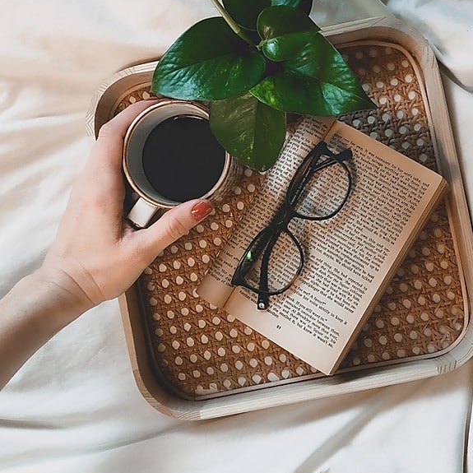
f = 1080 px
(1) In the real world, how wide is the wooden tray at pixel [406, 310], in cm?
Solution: 33.0
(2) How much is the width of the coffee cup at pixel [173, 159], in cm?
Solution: 8.9
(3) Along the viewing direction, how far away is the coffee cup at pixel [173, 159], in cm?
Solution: 83.3
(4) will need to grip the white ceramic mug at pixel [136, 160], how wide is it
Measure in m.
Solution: 0.091
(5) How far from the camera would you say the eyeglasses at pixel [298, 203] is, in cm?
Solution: 87.1
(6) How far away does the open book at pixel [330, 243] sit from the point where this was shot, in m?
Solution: 0.862
